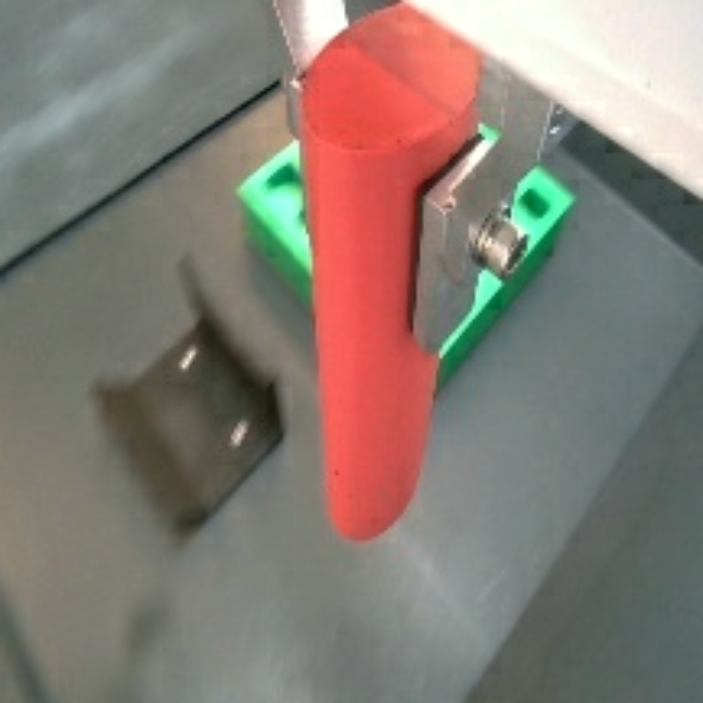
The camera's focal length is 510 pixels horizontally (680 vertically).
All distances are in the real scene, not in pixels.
How far off is point [37, 30] from point [235, 190]?
About 21.7 cm.
Can you tell how far point [115, 151] is from the camera?
About 54.4 cm.
How far is point [548, 79] located from point [662, 203]?
About 55.3 cm.
So how far away from us is point [34, 616] in this picture?
About 37.5 cm.
